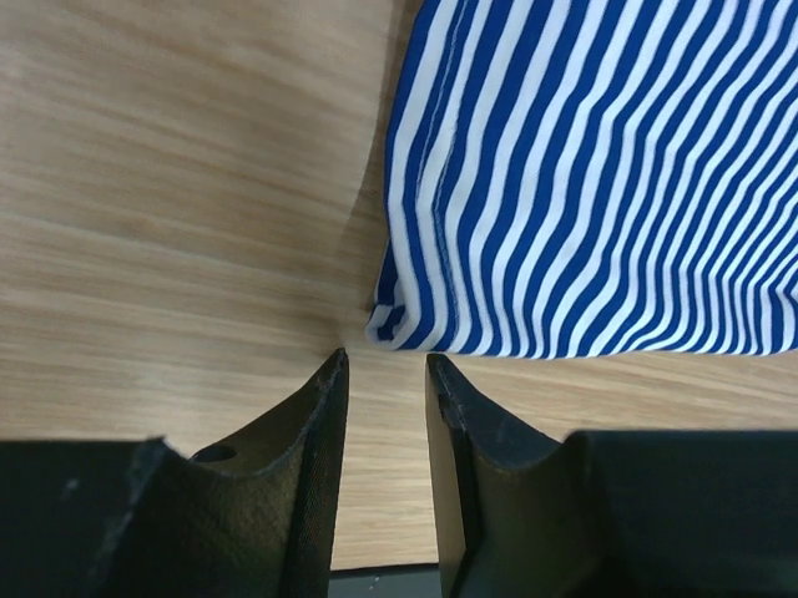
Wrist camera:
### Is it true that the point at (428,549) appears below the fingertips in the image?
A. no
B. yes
B.

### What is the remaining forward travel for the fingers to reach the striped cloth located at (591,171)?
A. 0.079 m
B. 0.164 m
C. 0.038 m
C.

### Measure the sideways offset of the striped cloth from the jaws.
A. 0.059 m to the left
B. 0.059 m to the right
B.

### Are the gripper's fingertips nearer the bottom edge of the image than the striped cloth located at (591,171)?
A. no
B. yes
B.

